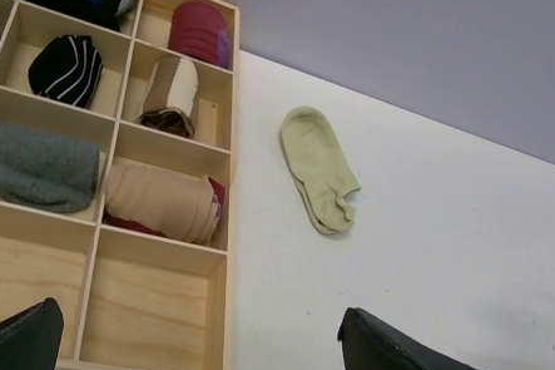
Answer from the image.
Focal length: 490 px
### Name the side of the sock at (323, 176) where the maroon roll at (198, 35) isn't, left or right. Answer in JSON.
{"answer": "right"}

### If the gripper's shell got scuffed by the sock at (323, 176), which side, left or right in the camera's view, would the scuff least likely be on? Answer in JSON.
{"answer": "left"}

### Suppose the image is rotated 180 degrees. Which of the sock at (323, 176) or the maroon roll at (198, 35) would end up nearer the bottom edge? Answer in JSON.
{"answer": "the maroon roll"}

